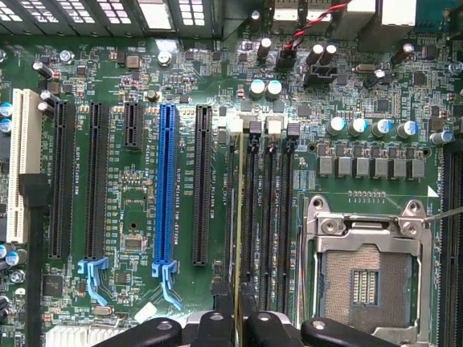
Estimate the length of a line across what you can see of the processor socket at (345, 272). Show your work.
Actual size ≈ 7.5 cm
Opposite edges: (300, 270), (430, 277)
Apparent size = √((430 - 300)² + (277 - 270)²) = 130 px
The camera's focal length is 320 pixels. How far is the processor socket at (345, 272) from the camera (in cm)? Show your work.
Distance = focal length × actual size / apparent size = 320 × 7.5 / 130 = 18.5 cm
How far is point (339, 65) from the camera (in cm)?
18.5
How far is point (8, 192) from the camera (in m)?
0.188
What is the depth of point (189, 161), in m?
0.186
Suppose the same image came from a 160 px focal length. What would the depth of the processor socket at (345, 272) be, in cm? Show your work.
Distance = focal length × actual size / apparent size = 160 × 7.5 / 130 = 9.2 cm
